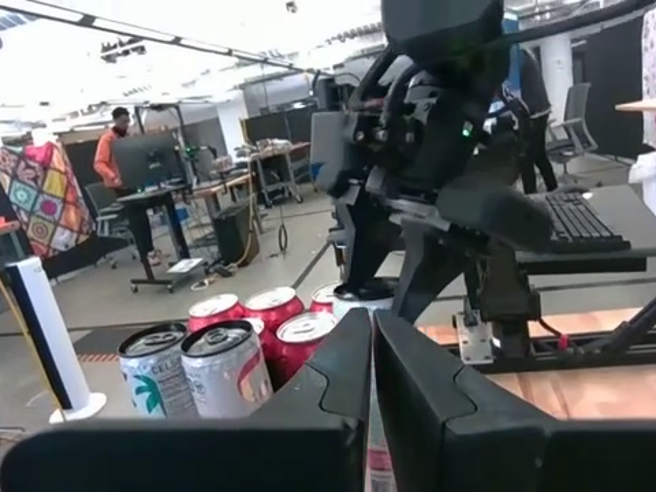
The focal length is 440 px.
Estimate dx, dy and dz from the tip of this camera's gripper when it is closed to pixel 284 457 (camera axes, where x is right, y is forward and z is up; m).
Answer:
(-0.014, -0.074, 0.003)

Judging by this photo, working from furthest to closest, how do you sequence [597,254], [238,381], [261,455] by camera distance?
[597,254], [238,381], [261,455]

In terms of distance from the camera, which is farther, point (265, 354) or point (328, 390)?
point (265, 354)

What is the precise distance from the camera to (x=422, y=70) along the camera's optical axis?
0.932 ft

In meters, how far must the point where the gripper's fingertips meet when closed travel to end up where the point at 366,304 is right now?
0.191

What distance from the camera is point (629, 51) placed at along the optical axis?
4.047m

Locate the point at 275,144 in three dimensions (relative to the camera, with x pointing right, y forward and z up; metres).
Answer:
(-0.673, 5.682, 1.300)

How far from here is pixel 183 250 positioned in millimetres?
4610

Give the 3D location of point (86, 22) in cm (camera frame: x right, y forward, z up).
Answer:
(-187.3, 343.0, 173.4)

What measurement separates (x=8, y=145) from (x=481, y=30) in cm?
598.5

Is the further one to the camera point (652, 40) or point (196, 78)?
point (196, 78)

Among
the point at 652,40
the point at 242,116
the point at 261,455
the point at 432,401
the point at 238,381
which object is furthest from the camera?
the point at 242,116

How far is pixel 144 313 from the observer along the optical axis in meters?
3.680

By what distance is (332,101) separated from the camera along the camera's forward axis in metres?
1.148

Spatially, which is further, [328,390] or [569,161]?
[569,161]

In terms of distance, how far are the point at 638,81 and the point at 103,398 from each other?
502.6 centimetres

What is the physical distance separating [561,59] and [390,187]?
524.8 centimetres

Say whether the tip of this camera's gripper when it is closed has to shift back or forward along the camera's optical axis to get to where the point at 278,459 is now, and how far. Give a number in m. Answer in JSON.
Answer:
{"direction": "back", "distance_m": 0.074}

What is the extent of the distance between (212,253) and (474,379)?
4874mm

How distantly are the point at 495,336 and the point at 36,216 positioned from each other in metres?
5.593

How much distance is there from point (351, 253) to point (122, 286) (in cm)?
478.6

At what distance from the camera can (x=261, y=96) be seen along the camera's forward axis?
18.354 feet

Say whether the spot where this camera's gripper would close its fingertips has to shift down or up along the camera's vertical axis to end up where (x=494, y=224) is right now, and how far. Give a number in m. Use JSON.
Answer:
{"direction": "up", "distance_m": 0.031}

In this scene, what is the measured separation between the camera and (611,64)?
13.970 ft

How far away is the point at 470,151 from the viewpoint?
0.289 m

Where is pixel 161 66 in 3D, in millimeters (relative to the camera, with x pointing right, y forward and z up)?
(-1966, 5242, 2126)

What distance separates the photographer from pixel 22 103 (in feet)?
15.889
